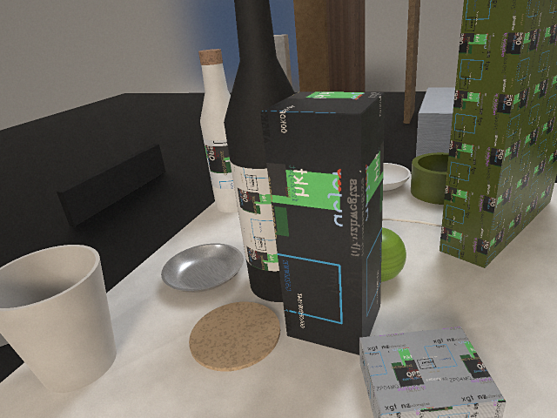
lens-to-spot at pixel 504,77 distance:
349 millimeters
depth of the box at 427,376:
284 millimeters
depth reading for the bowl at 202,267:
488 millimeters
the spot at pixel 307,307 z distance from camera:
347 millimeters
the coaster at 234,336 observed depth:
379 millimeters
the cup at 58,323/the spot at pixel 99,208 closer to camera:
the cup at 58,323
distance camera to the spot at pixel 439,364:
292 millimeters
